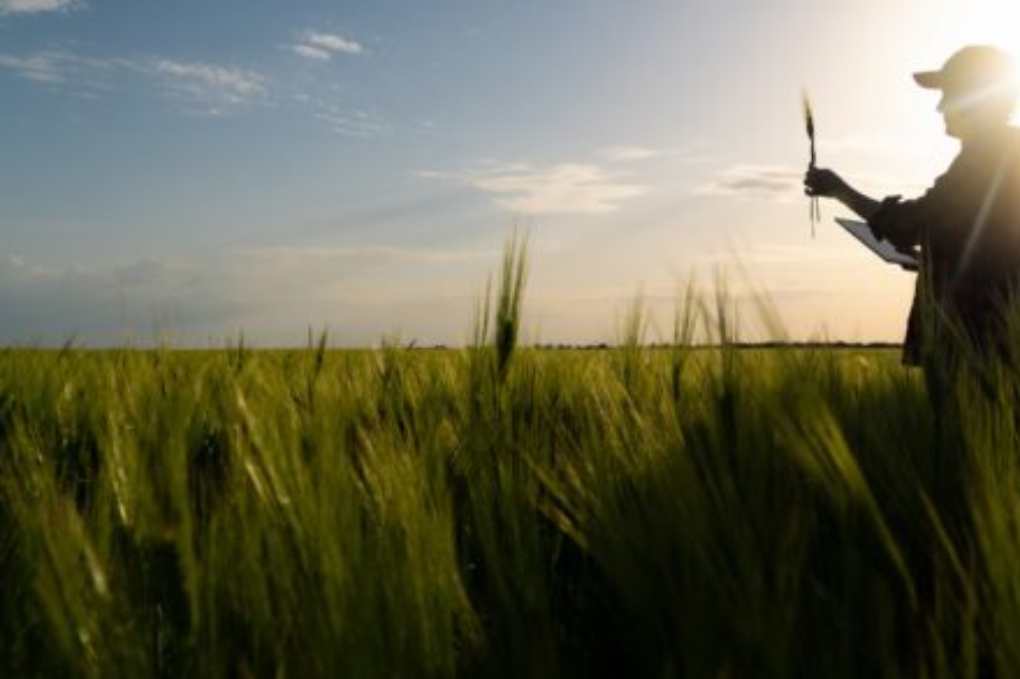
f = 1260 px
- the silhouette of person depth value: 11 ft
